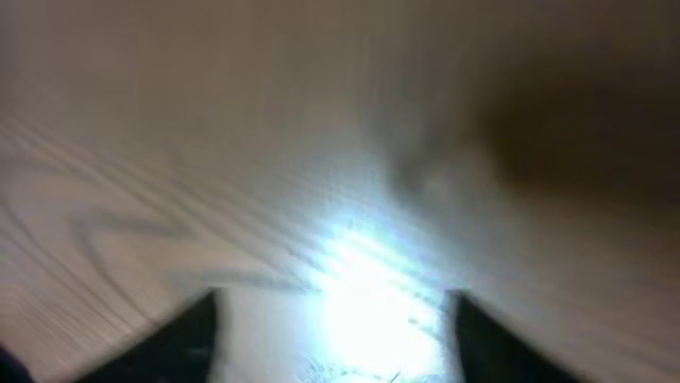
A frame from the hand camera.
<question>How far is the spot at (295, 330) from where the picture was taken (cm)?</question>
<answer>18.0 centimeters</answer>
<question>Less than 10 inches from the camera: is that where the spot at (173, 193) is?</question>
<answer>yep</answer>
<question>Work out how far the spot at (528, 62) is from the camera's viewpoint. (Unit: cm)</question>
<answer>12.5 centimeters</answer>
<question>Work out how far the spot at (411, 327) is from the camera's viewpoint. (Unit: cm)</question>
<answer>15.5 centimeters</answer>
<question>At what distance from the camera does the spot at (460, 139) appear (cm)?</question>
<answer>13.7 centimeters</answer>
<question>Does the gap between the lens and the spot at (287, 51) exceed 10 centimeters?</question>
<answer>yep</answer>
